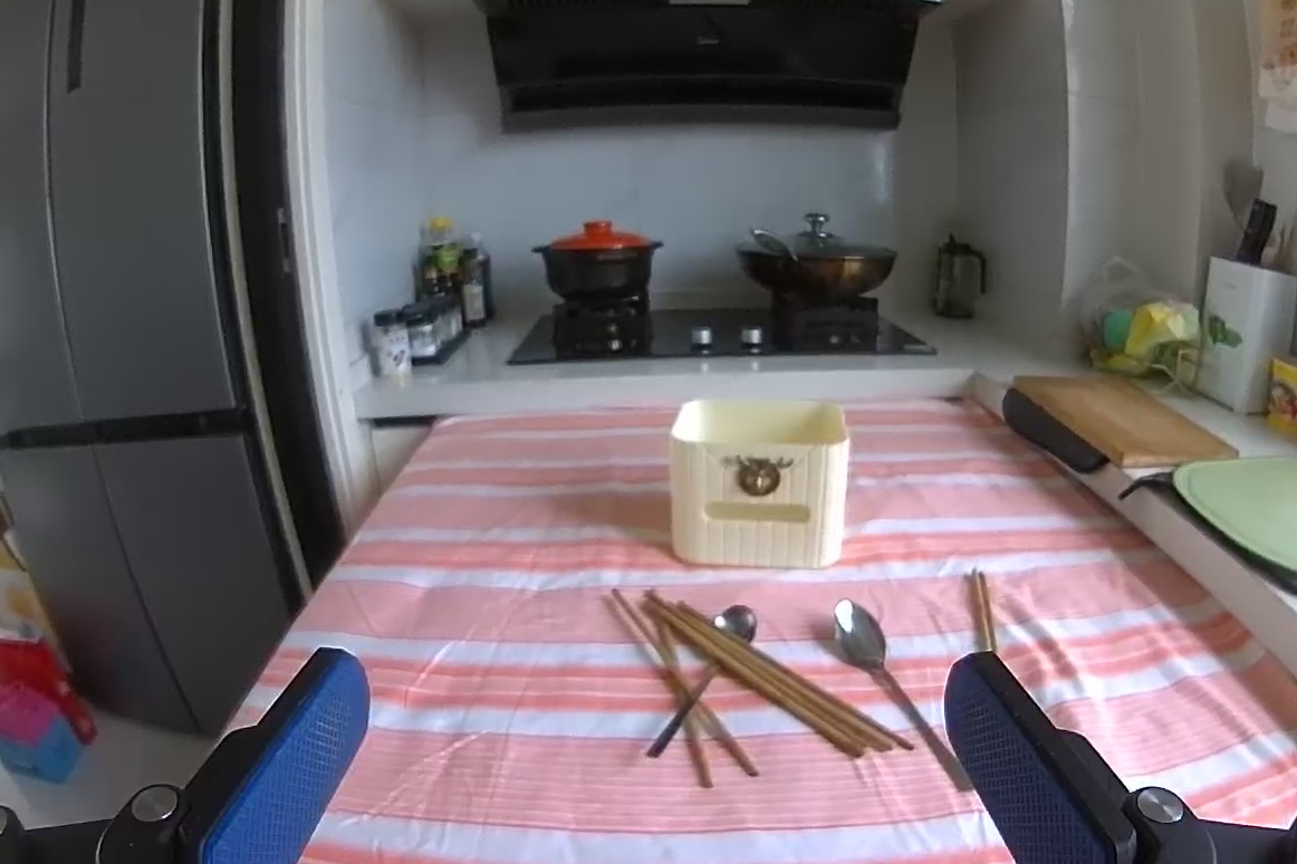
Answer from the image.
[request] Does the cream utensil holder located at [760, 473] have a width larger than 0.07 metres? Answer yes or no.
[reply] yes
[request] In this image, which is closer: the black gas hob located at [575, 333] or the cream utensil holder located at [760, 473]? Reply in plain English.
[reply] Of the two, the black gas hob located at [575, 333] and the cream utensil holder located at [760, 473], the one nearest the camera is the cream utensil holder.
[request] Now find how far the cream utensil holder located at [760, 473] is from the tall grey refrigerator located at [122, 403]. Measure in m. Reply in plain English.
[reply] A straight line from the tall grey refrigerator located at [122, 403] to the cream utensil holder located at [760, 473] would be 1.144 metres long.
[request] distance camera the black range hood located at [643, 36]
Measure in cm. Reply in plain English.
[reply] The camera is separated from the black range hood located at [643, 36] by 120.3 centimetres.
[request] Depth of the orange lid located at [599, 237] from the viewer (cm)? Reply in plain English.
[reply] Relative to the camera, the orange lid located at [599, 237] sits at a depth of 125.0 centimetres.
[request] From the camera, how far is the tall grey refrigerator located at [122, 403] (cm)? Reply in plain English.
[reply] Looking through the camera, the tall grey refrigerator located at [122, 403] is about 99.2 centimetres away.
